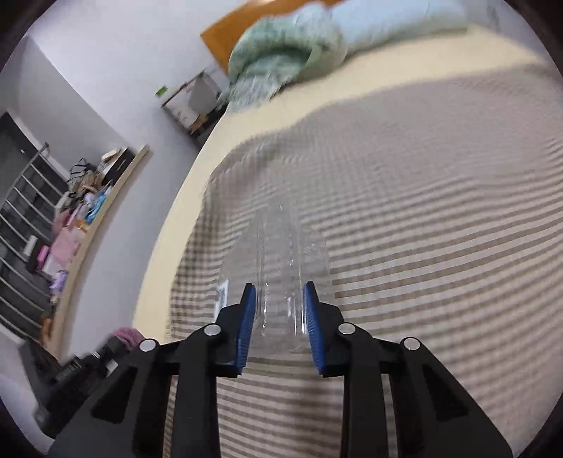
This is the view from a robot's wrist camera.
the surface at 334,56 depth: 24.1 inches
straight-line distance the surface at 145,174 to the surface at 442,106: 58.5 inches
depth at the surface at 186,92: 49.1 inches
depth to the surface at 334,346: 2.8 inches
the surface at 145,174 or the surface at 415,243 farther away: the surface at 145,174
